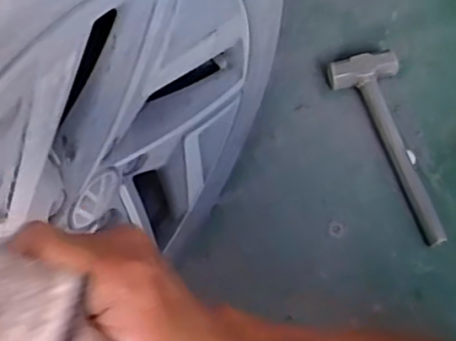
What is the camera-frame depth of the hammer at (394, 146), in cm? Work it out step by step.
Edges: (377, 53), (431, 246)
Real size across the view ≈ 30.3 cm
Size in the image = √((431 - 377)² + (246 - 53)²) = 200 px
Focal length ≈ 600 px
Depth = focal length · real size / size in the image = 600 · 30.3 / 200 = 90.9 cm
